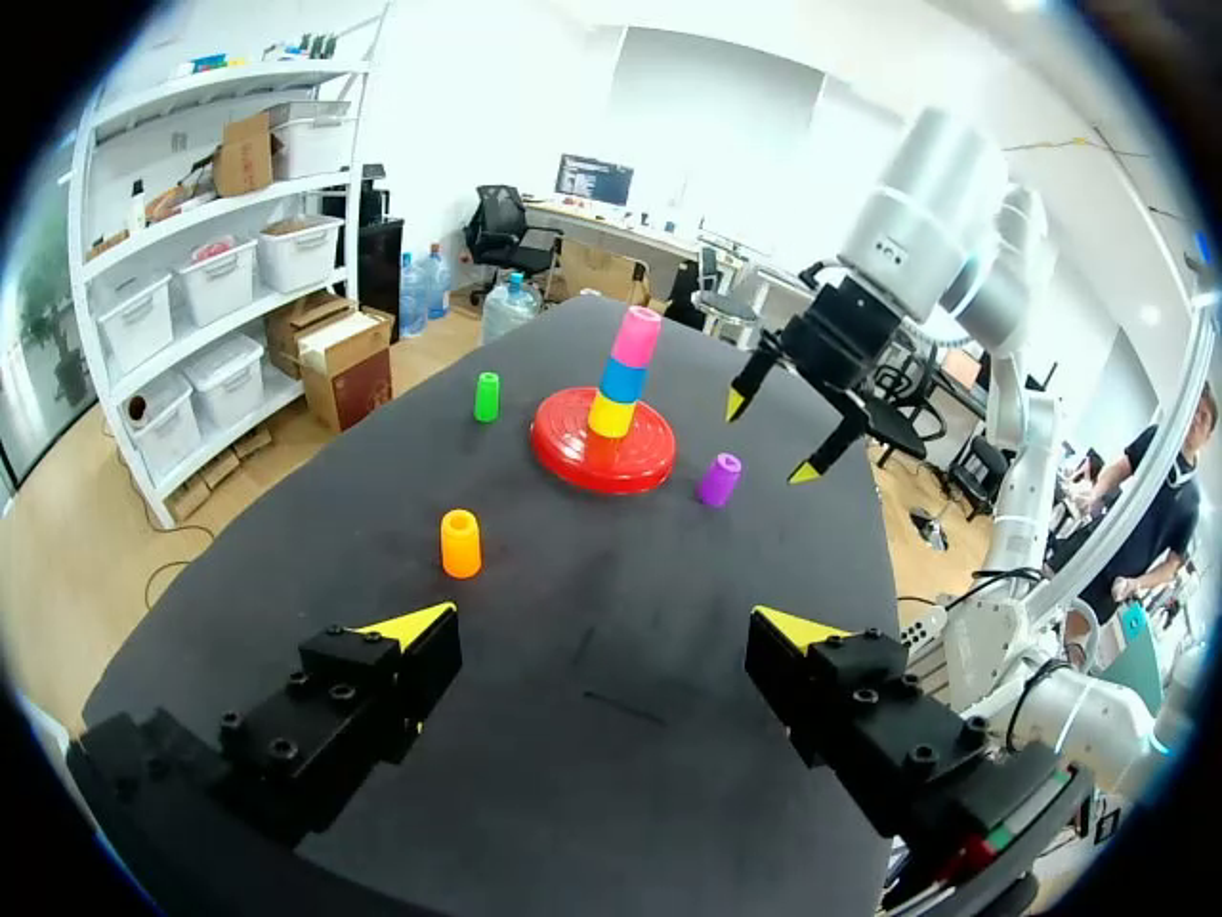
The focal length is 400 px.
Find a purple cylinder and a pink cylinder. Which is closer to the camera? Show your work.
Purple cylinder: pixel (722, 476), depth ≈ 42.6 cm
Pink cylinder: pixel (642, 323), depth ≈ 37.4 cm
Depths: 37.4 < 42.6
Answer: pink cylinder
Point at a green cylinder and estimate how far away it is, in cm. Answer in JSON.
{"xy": [489, 383], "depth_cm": 43.3}
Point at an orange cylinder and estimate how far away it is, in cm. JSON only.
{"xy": [461, 526], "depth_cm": 28.7}
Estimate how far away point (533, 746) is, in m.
0.219
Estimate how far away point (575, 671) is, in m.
0.271
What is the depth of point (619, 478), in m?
0.415
